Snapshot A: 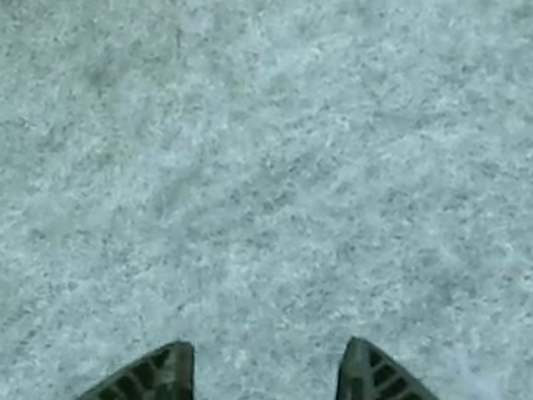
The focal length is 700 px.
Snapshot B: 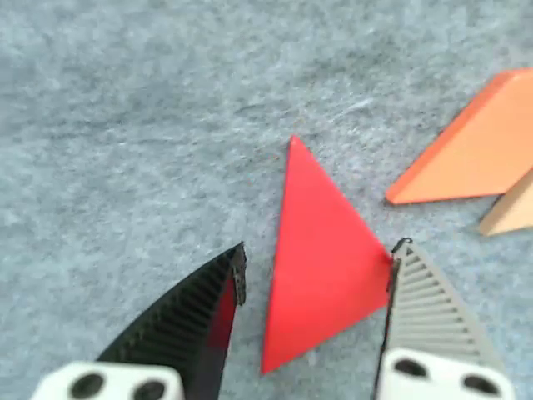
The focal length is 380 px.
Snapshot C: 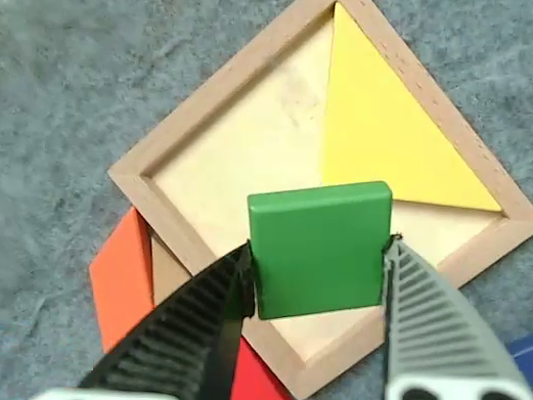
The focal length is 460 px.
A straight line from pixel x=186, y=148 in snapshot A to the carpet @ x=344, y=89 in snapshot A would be 4.5 centimetres long.
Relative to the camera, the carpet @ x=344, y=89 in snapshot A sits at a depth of 18.5 centimetres.
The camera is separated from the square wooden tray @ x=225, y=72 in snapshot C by 17.4 centimetres.
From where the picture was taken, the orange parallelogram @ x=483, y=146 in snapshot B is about 10.8 centimetres away.
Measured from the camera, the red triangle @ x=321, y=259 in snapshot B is 12.6 centimetres away.
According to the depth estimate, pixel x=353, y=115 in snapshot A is 18.2 centimetres from the camera.
